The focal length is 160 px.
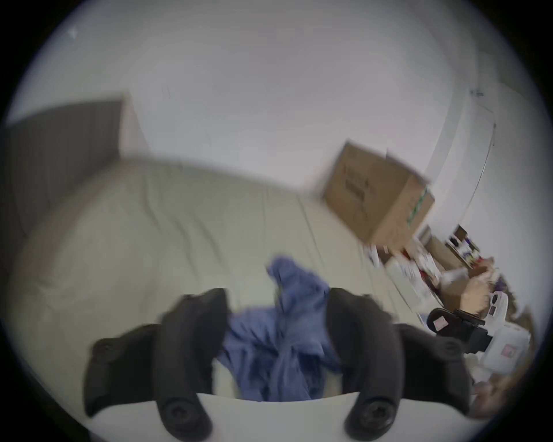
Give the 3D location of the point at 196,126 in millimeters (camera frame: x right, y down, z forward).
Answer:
(-474, -566, 789)

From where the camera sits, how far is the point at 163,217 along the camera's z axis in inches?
17.26

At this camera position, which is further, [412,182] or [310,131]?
[310,131]

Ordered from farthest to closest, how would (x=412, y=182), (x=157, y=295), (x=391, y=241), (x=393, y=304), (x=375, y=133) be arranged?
(x=375, y=133)
(x=391, y=241)
(x=412, y=182)
(x=393, y=304)
(x=157, y=295)

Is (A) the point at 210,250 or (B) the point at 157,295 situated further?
(A) the point at 210,250

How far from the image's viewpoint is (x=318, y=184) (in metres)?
1.264

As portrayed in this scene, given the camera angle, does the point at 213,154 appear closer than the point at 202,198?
No

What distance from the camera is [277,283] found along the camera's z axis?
16.60 inches

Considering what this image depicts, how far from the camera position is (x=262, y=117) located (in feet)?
2.853

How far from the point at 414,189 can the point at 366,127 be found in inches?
26.75

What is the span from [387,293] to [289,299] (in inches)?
18.74

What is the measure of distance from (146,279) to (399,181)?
1084mm

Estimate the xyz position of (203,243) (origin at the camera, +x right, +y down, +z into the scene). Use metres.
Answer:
(-0.206, 0.062, 0.428)

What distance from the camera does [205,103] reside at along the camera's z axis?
724 millimetres

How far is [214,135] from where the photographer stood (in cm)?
85.7

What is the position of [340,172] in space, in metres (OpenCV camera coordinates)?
(0.480, -0.374, 1.151)

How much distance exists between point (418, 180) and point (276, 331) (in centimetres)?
97.1

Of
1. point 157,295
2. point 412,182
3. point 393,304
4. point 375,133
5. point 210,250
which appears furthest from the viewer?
point 375,133

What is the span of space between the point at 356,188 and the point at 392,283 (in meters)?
0.630

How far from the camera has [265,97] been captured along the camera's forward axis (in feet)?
2.599

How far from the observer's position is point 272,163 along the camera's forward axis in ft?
3.500

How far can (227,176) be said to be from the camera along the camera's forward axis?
896 mm

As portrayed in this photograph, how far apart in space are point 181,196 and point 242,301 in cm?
46.7
